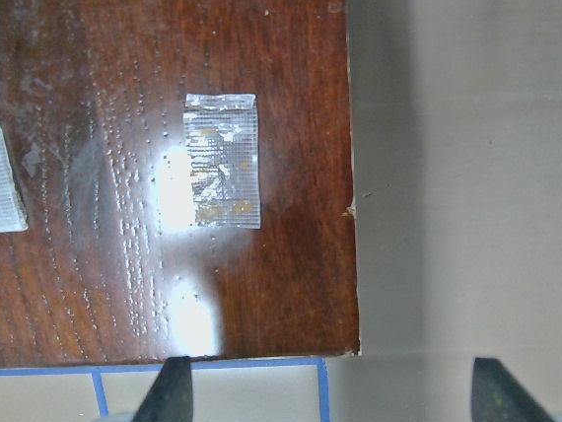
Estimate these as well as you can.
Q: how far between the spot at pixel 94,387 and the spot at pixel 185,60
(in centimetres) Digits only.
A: 39.8
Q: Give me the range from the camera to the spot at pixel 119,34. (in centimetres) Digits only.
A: 19.7
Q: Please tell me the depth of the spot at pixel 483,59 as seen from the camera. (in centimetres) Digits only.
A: 36.4
